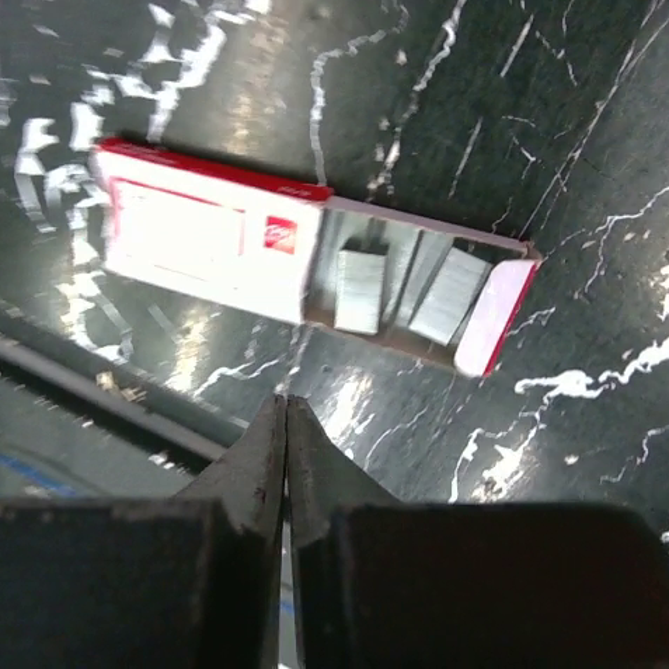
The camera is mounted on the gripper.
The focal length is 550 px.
[request] What's the left-right separation from the fingertips to the box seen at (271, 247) in mm?
[reply] 4 mm to the left
[request] if the hand moves 20 mm straight ahead, does it still fall short of the box
[1] Yes
[2] No
[reply] [1] Yes
